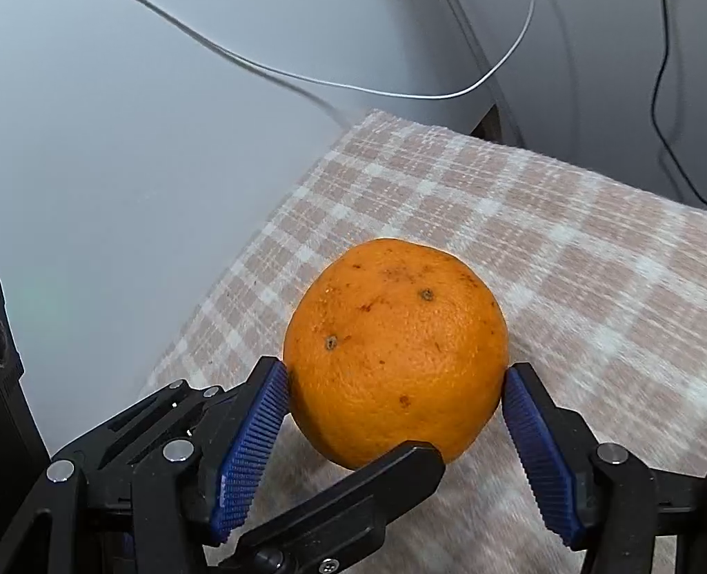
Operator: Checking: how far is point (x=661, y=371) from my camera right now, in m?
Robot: ~0.130 meters
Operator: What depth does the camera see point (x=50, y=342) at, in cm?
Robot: ~26.7 centimeters
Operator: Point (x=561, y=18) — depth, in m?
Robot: ~0.287 meters
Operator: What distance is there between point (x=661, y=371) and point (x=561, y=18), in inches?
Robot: ~12.6 inches
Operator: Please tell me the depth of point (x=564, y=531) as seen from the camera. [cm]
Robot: ~6.3 centimeters
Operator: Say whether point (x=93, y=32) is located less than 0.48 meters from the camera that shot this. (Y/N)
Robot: Y
